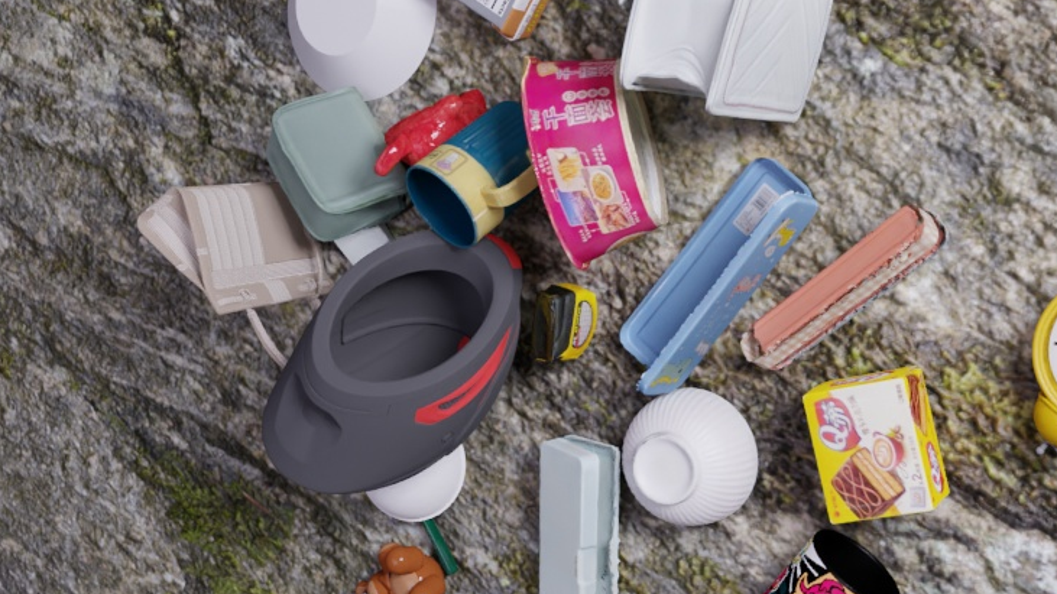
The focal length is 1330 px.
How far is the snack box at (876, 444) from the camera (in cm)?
102.7
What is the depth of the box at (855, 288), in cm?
104.7
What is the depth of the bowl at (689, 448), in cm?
110.8
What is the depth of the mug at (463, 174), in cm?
109.6
